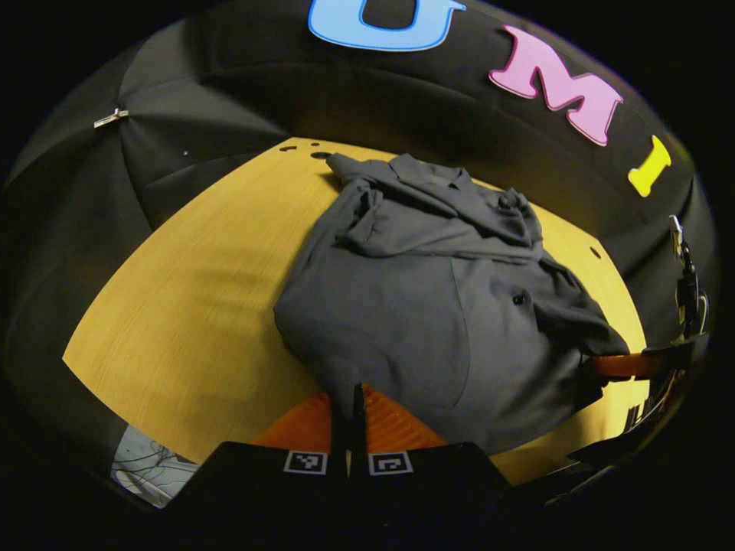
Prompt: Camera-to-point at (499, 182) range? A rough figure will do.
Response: 56 cm.

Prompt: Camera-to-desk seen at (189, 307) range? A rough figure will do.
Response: 19 cm.

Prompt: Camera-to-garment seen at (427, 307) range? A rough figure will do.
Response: 24 cm.

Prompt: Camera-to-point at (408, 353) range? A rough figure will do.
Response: 20 cm.

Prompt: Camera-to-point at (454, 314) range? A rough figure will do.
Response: 24 cm.

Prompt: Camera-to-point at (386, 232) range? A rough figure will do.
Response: 29 cm.

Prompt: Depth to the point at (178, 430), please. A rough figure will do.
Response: 11 cm.

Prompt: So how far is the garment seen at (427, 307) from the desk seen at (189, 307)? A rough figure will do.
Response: 24 cm.

